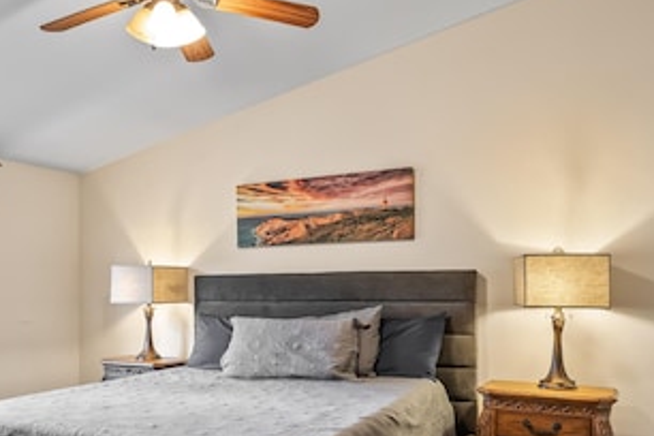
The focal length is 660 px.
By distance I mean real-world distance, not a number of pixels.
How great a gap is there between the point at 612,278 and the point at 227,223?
2.52 metres

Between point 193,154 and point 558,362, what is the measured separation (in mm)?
2916

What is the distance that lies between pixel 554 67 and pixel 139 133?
281 cm

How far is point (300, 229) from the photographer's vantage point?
178 inches

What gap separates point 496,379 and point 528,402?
20.1 inches

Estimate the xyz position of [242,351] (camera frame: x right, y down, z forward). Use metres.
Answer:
(-0.51, 0.80, 3.81)

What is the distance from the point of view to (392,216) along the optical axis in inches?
168

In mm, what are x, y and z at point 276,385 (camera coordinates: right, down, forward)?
(-271, 891, 3390)

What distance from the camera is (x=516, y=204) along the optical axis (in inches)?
156

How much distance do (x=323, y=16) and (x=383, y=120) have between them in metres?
0.87

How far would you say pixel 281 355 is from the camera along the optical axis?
369cm

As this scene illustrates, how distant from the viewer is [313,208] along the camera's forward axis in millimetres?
4494

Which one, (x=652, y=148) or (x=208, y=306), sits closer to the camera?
(x=652, y=148)

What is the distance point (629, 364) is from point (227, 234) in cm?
269

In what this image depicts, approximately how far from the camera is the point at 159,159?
512 centimetres

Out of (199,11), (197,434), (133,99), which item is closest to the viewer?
(197,434)

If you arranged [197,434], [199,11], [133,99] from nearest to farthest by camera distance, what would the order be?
[197,434], [199,11], [133,99]

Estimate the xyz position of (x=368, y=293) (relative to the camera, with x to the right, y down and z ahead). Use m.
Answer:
(0.25, 0.49, 4.17)

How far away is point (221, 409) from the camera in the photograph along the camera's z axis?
108 inches

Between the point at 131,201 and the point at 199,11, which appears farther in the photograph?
the point at 131,201

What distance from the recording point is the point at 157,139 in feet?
16.6

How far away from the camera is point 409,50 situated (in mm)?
4330

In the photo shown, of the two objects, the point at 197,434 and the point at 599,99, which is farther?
the point at 599,99
